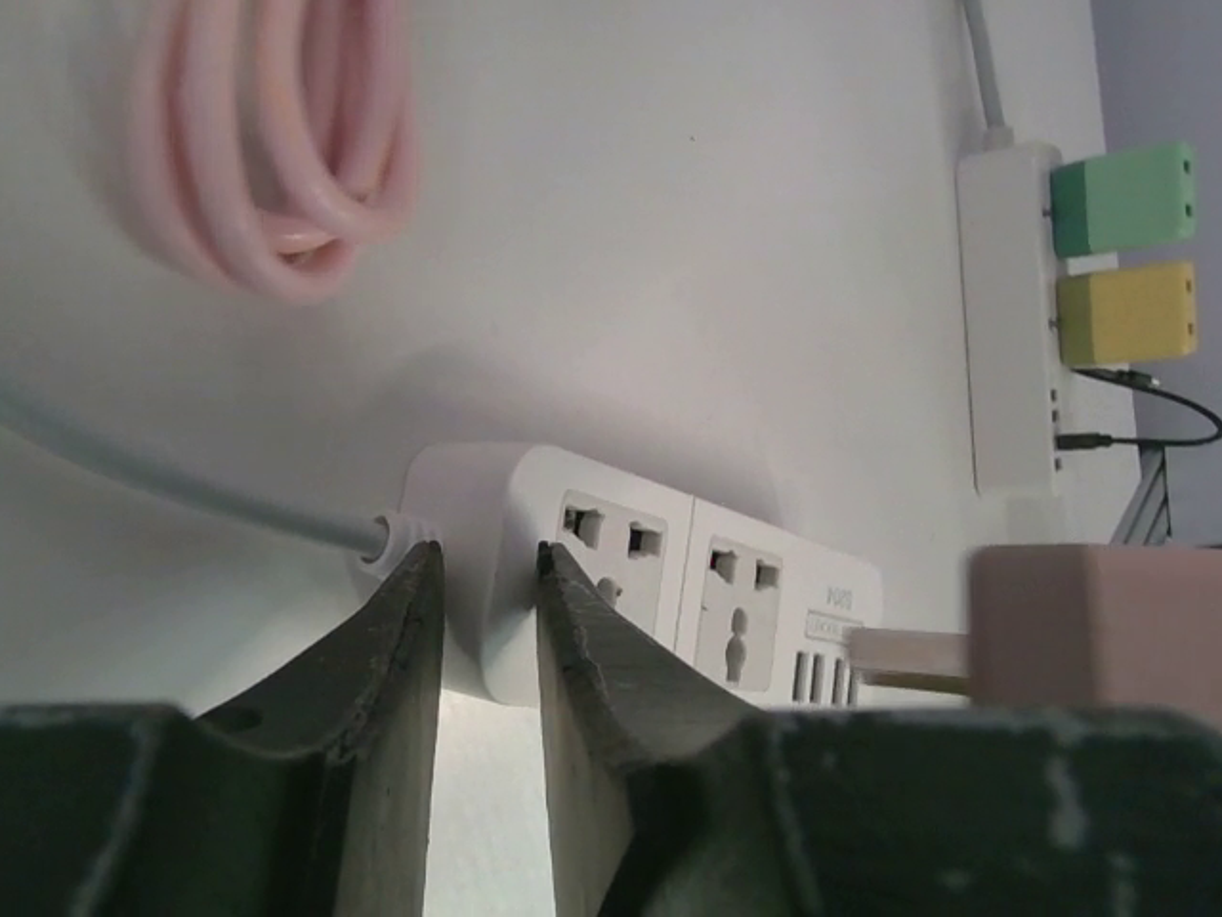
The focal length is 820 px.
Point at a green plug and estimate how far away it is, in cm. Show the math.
Pixel: (1125, 191)
Opposite edges: (1116, 153), (1131, 247)
Apparent size = √((1131 - 1116)² + (247 - 153)²) = 95 px
True size ≈ 4.0 cm
Depth = focal length · true size / apparent size = 820 · 4.0 / 95 = 34.5 cm
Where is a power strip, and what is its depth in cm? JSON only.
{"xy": [747, 597], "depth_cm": 19.3}
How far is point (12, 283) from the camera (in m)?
0.119
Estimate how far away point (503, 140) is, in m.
0.185
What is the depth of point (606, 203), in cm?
20.8
